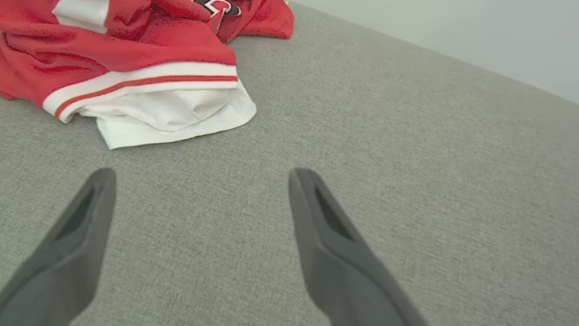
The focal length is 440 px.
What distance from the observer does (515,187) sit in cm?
32.1

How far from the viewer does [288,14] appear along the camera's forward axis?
1.307 feet

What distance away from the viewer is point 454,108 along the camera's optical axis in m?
0.376

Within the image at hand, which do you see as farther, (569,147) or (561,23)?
(561,23)

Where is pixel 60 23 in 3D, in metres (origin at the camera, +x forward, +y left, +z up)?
(0.235, 0.134, 0.082)

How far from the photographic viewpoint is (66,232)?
3.12 inches

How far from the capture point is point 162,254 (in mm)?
215

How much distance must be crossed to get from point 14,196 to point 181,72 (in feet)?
0.376

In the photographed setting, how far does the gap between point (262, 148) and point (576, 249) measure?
19.4 centimetres

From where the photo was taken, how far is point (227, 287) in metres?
0.215

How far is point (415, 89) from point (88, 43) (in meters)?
0.262

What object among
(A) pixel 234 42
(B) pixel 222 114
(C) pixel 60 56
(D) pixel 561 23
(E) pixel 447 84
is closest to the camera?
(C) pixel 60 56

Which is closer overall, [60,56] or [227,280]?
[227,280]

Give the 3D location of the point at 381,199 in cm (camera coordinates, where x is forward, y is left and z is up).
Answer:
(27.6, -5.2, -2.1)

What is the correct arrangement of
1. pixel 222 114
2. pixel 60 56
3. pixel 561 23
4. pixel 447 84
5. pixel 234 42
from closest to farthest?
pixel 60 56 < pixel 222 114 < pixel 234 42 < pixel 447 84 < pixel 561 23

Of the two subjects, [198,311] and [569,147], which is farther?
[569,147]

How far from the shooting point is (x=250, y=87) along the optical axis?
1.048ft

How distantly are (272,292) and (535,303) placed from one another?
0.465 feet

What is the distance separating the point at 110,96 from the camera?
0.244 meters

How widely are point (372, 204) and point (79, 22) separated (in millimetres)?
200

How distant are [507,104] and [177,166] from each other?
29.6 centimetres

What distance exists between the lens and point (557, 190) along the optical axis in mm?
331

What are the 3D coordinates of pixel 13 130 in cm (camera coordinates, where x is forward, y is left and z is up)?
(23.5, 16.3, 1.8)
